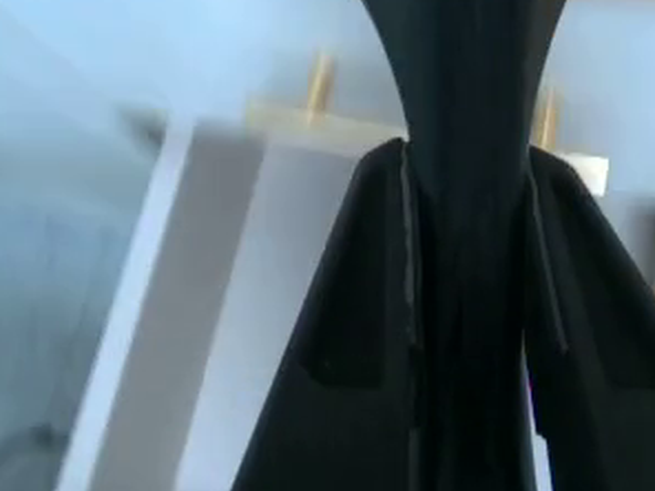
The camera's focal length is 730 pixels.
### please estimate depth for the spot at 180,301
48.5 cm.

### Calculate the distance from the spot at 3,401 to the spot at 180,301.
61.2 cm.

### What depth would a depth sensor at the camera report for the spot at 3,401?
98.5 cm.

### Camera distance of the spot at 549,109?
26.8 cm.

